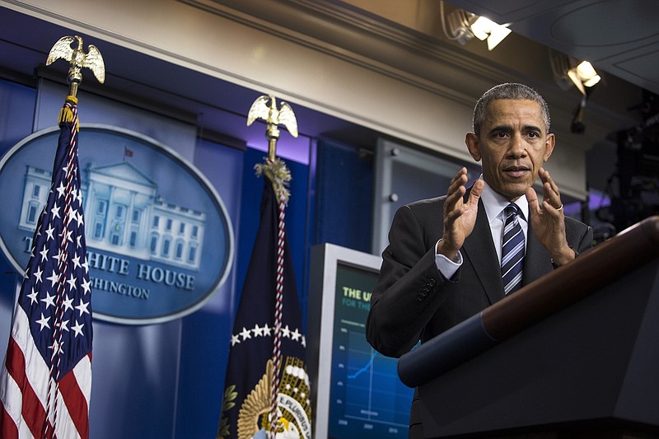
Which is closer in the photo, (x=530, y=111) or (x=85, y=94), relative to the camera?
(x=530, y=111)

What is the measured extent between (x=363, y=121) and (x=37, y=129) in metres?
1.81

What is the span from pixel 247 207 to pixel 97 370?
4.43 feet

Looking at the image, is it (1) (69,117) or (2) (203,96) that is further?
(2) (203,96)

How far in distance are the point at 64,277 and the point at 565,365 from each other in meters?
3.06

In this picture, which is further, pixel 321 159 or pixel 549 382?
pixel 321 159

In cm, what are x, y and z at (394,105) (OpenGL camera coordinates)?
(39, 68, -543)

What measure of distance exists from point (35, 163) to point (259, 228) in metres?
1.14

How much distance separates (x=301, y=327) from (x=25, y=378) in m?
1.42

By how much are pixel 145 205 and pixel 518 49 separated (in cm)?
266

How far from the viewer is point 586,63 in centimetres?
566

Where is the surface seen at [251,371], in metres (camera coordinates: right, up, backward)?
(-0.36, -0.71, -4.28)

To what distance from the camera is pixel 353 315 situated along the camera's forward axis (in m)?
4.87

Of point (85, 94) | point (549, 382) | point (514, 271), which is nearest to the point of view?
point (549, 382)

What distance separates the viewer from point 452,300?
1.74m

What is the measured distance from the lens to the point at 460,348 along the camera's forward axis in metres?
1.15

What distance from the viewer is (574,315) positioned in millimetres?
1021

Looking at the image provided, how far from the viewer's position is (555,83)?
19.5 ft

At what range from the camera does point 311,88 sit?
5082 millimetres

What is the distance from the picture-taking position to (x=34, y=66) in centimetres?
458

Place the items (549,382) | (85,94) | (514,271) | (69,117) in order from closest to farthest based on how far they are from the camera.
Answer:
1. (549,382)
2. (514,271)
3. (69,117)
4. (85,94)

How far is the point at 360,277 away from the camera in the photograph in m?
4.91

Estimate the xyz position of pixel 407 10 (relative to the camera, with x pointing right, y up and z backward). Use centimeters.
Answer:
(45, 120, -525)
